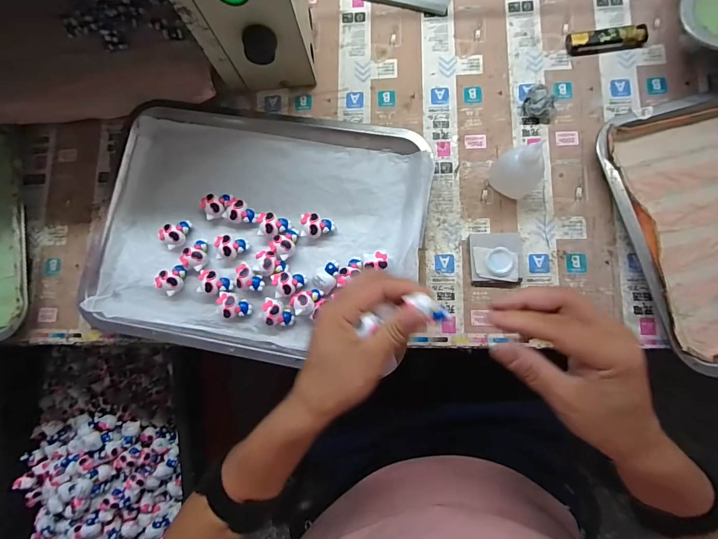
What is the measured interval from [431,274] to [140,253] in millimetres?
320

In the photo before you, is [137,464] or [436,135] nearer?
[436,135]

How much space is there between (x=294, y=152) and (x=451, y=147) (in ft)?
0.569

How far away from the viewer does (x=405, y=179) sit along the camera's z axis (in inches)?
15.99

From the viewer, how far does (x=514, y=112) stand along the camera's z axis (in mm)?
412

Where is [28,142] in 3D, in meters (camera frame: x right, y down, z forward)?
(-0.385, -0.148, 0.439)

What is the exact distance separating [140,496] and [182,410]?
154 mm

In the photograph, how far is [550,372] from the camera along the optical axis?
0.821 feet

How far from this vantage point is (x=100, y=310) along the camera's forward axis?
39.8 centimetres

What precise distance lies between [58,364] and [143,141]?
466mm

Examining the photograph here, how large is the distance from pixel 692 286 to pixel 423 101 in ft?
1.074

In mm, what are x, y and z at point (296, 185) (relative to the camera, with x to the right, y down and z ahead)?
(-69, -92, 411)

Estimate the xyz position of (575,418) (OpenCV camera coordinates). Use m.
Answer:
(0.144, 0.099, 0.250)

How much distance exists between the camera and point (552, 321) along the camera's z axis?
24.8 centimetres

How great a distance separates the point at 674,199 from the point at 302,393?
0.406 m

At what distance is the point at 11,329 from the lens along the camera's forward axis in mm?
399

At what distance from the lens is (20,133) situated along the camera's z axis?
1.430 ft

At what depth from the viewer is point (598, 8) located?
42.0 centimetres

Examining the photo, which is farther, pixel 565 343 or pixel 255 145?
pixel 255 145

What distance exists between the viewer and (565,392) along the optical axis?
24.8 cm

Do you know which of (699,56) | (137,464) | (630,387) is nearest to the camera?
(630,387)

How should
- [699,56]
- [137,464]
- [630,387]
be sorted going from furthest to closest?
1. [137,464]
2. [699,56]
3. [630,387]

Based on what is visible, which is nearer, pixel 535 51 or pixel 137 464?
pixel 535 51
